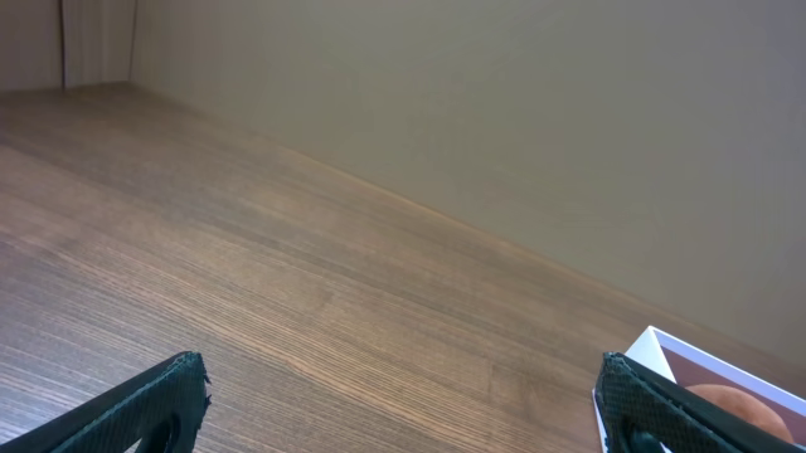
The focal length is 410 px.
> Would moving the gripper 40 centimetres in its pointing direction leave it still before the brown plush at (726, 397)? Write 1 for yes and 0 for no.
0
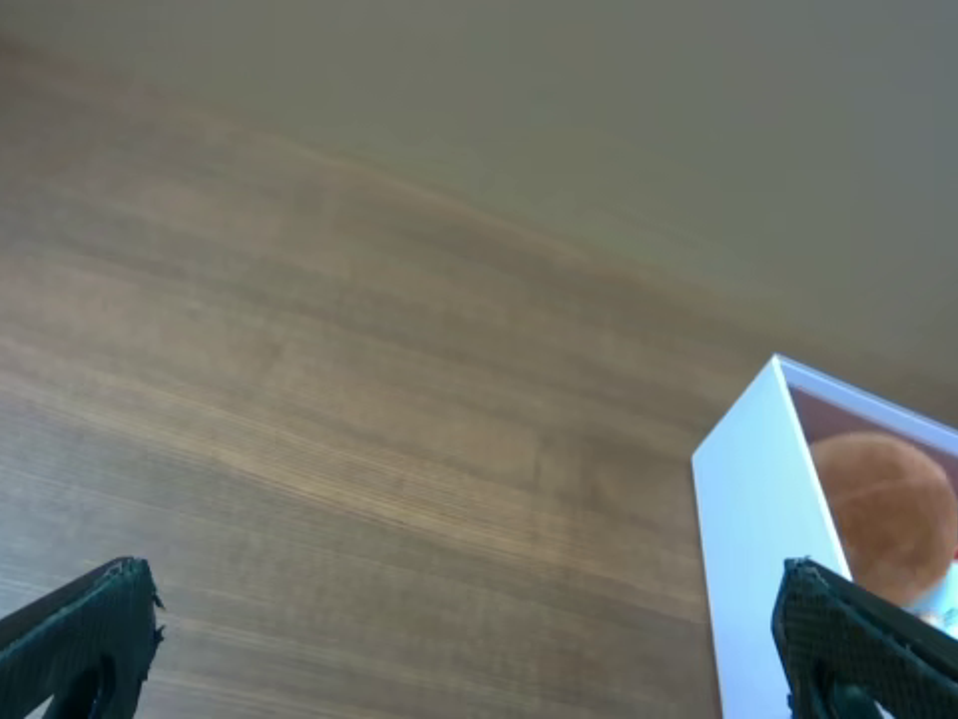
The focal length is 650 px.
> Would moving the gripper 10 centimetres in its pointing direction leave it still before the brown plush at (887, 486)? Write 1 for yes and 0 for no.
1
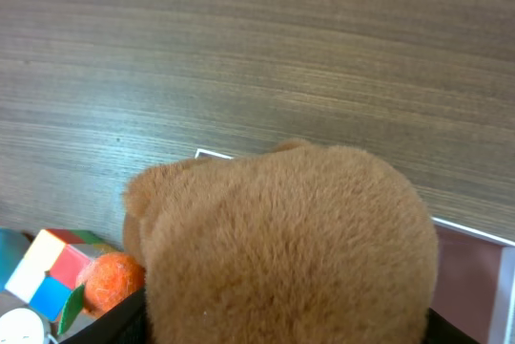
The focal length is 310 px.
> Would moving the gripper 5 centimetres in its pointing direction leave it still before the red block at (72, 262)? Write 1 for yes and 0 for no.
1
